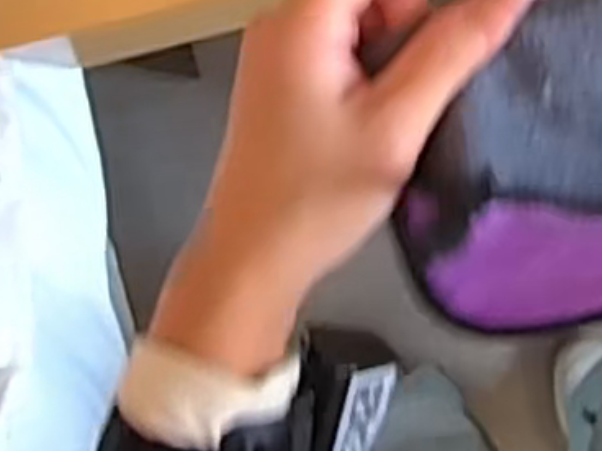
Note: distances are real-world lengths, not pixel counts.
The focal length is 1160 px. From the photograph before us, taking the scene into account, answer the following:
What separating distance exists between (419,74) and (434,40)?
0.012m

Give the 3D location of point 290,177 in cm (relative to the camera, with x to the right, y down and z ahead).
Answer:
(-0.3, -1.4, 33.4)

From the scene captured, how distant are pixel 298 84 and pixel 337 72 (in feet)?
0.040

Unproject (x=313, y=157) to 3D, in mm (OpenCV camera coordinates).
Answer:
(4, -19, 333)

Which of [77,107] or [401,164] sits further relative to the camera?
[77,107]

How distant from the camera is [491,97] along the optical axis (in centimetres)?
35.4

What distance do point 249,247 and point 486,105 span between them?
3.36 inches

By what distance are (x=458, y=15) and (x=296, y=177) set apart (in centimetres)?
7.0

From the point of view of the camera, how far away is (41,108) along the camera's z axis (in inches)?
33.03

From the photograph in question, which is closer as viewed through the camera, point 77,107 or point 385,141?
point 385,141

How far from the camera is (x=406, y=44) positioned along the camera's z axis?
35.3 centimetres

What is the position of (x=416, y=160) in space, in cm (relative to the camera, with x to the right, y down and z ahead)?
(3.5, -2.0, 35.1)

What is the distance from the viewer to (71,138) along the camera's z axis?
876mm

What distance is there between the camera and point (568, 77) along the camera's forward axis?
1.167 feet

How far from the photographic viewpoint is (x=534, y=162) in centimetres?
35.9

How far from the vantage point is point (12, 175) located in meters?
0.682

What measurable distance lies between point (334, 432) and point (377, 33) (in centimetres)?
13.8

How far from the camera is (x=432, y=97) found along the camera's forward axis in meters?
0.344

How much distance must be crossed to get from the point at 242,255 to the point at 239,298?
0.012 m

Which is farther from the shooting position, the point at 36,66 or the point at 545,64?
the point at 36,66

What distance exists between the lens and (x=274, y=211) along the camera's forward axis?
336 mm
